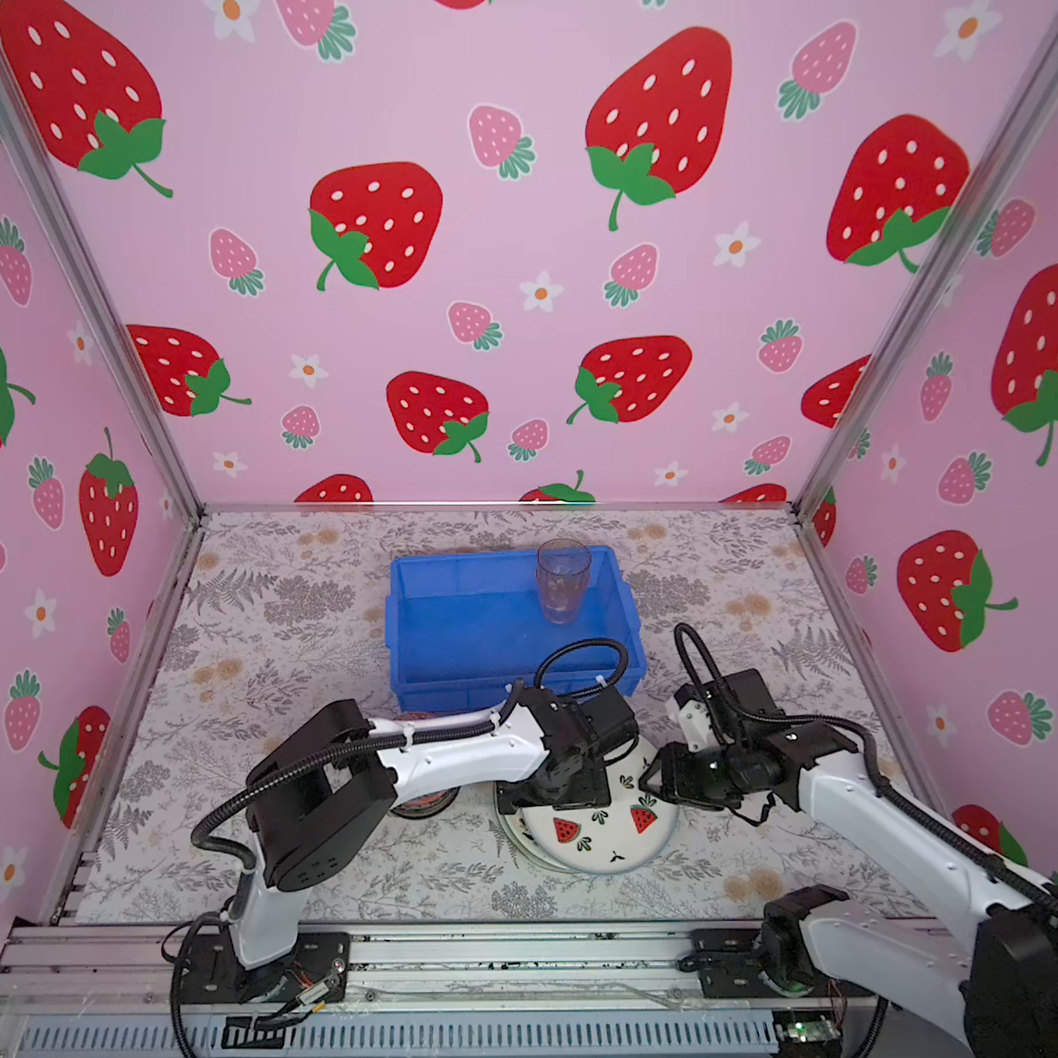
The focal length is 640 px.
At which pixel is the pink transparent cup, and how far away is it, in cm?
(563, 564), 104.8 cm
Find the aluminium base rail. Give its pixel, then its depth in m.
(54, 989), 0.743 m
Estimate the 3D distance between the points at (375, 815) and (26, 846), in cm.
61.3
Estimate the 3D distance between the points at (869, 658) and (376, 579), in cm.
85.1
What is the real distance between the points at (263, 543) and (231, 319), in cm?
39.4
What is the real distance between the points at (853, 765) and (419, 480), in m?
0.855
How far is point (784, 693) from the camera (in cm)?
99.2
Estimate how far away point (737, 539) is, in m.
1.201
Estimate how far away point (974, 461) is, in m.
0.862
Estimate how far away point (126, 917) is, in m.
0.796
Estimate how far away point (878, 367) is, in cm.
102.3
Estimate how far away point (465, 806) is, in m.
0.882
